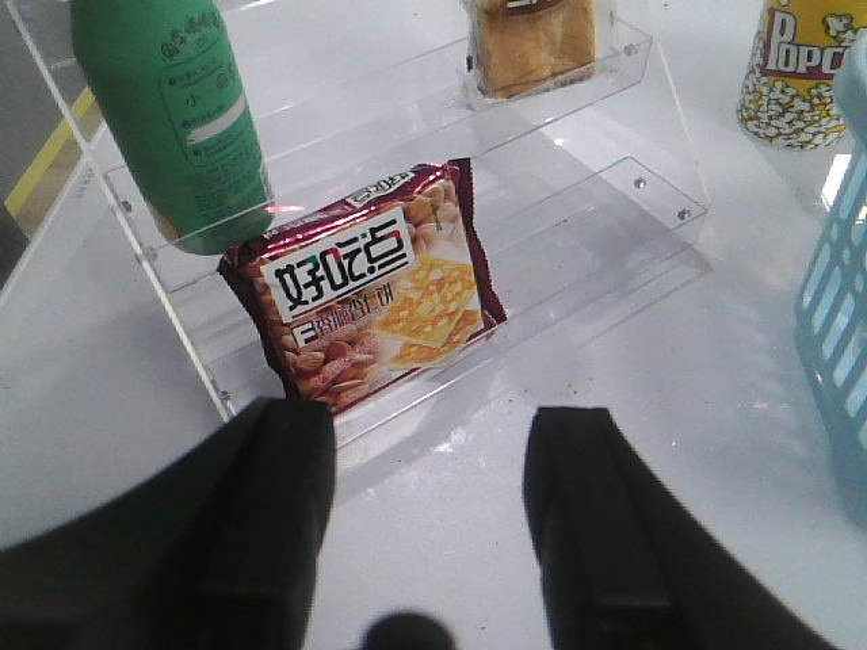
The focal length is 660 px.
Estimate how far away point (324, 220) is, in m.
0.344
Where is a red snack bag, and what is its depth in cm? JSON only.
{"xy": [366, 291], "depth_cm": 35.9}
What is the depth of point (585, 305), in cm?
46.3
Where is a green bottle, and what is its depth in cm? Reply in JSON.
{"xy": [155, 57], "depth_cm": 28.1}
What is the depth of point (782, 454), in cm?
38.3
